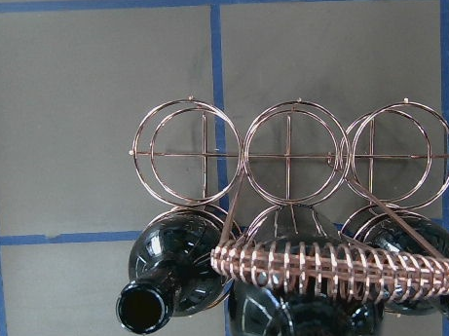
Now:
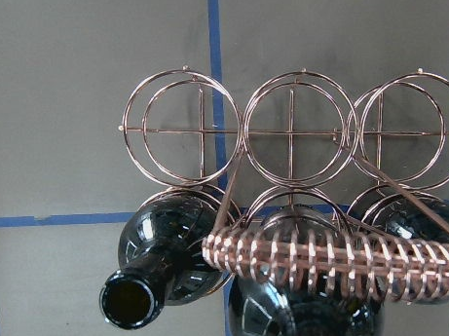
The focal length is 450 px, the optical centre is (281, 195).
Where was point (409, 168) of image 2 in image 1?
[399, 189]
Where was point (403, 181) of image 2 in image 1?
[393, 201]
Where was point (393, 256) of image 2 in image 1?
[371, 264]
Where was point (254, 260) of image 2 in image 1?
[254, 268]
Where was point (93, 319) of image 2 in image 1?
[99, 333]
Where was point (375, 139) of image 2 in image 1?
[367, 162]
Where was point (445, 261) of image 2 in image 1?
[414, 269]
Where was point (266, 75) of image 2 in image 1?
[265, 102]
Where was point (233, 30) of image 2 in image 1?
[234, 61]
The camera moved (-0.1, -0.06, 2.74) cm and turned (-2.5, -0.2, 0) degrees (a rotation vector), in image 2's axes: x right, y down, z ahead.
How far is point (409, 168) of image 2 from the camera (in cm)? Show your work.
Match in image 1: (399, 189)
Lens distortion: small
With the camera's turn undone = (399, 189) rotated by (2.5, 0.2, 0) degrees = (401, 169)
Shift in x = 401 - 409 = -8 px, too small to triangulate
Depth ≈ 45.0 cm
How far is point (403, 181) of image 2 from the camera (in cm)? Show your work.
Match in image 1: (393, 201)
Lens distortion: small
With the camera's turn undone = (393, 201) rotated by (2.5, 0.2, 0) degrees = (395, 181)
Shift in x = 395 - 403 = -8 px, too small to triangulate
Depth ≈ 44.8 cm
